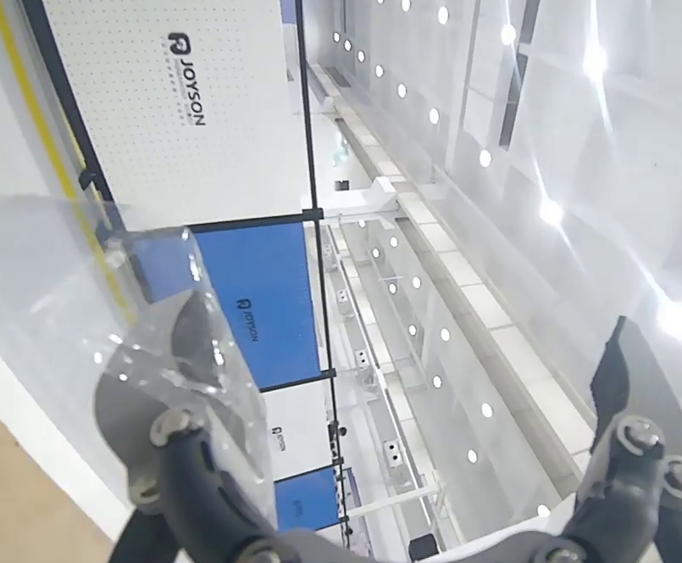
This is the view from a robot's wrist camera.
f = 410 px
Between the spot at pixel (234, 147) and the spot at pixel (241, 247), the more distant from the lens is the spot at pixel (241, 247).
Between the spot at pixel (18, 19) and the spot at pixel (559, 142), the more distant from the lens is the spot at pixel (559, 142).
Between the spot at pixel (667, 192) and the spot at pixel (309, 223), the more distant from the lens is the spot at pixel (667, 192).
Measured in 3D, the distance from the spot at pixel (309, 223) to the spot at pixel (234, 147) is 2.0 feet.
